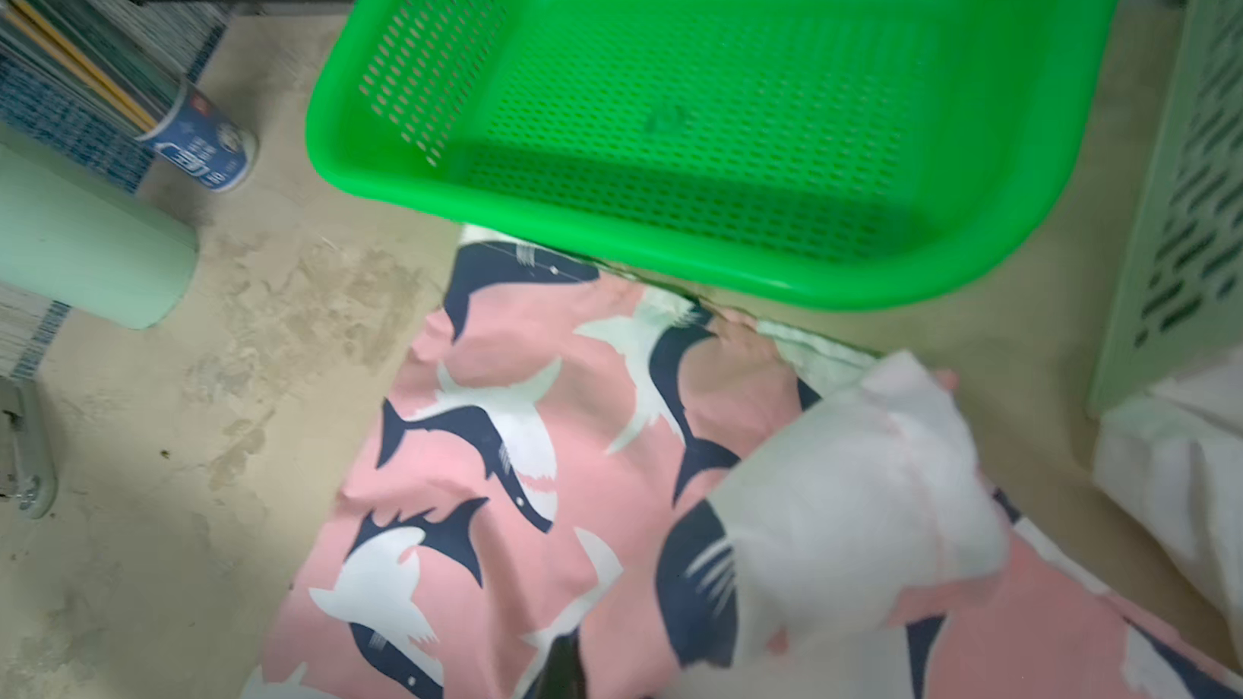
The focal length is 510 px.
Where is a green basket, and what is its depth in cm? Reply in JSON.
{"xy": [780, 112], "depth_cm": 31.4}
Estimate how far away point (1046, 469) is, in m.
0.224
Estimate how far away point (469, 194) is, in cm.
24.8
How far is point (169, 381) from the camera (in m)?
0.443
